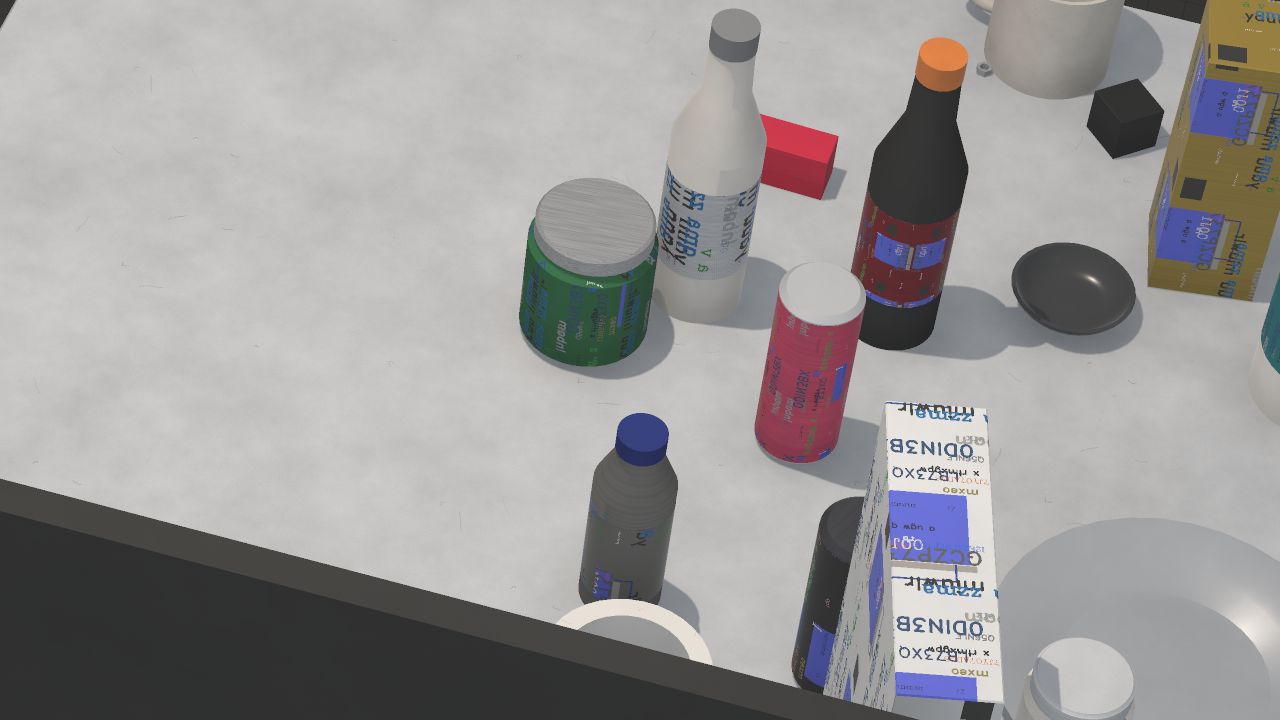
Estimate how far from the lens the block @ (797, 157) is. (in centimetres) 262 cm
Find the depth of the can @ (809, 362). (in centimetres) 241 cm
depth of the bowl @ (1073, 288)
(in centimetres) 261 cm
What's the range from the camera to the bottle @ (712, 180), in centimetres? 246 cm
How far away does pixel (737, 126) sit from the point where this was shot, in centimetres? 244 cm
